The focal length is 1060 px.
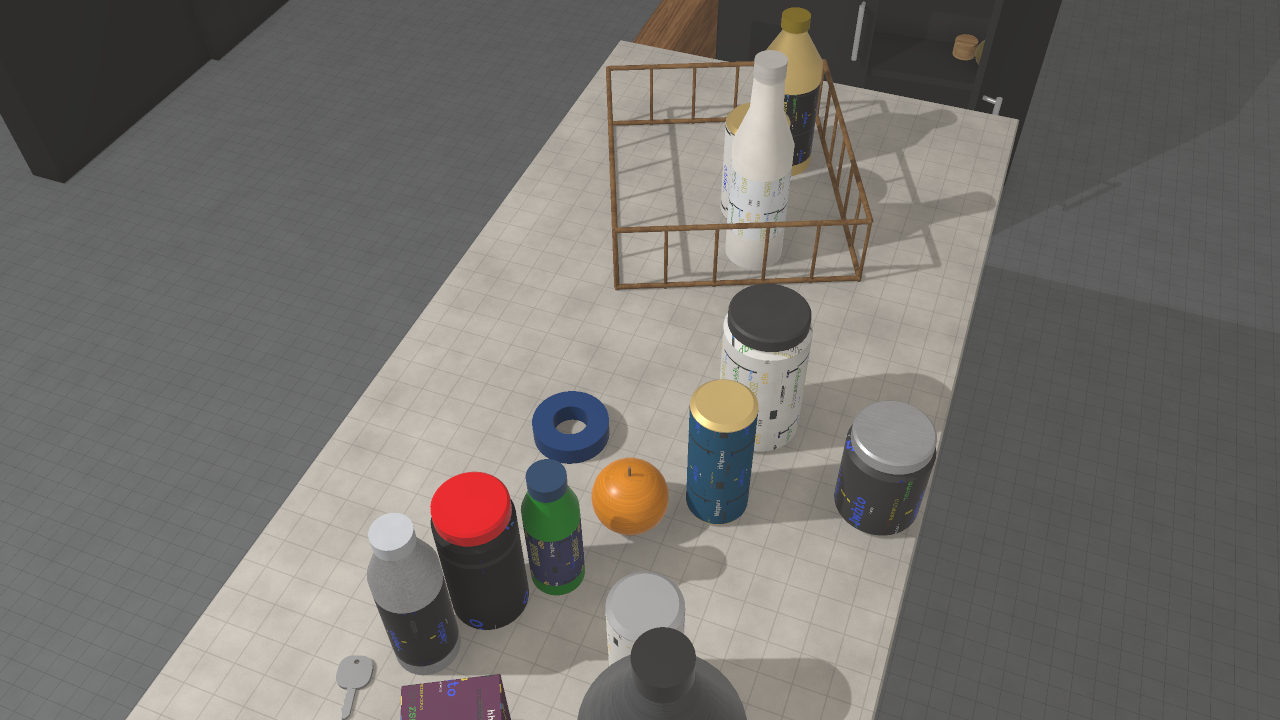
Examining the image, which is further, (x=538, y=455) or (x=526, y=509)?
(x=538, y=455)

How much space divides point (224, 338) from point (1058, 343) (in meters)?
1.653

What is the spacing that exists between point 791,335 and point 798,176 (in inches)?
16.55

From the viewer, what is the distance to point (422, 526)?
0.903m

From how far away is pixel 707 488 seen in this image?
0.862 meters

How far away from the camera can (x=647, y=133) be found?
127.5 centimetres

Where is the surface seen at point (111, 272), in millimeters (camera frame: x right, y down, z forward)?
(-1120, -185, 2253)

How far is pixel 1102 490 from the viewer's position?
1.856 meters

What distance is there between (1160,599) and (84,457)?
1.867 meters

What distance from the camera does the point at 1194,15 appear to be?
2909mm

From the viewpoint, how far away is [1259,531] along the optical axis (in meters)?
1.797

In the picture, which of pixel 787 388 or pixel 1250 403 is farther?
pixel 1250 403

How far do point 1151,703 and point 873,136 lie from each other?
3.212 feet

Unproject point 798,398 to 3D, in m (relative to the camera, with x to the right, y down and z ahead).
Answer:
(0.136, 0.033, 0.915)

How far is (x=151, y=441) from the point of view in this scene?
194.7 cm

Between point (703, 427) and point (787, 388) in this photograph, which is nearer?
point (703, 427)

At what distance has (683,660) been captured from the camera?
485 mm
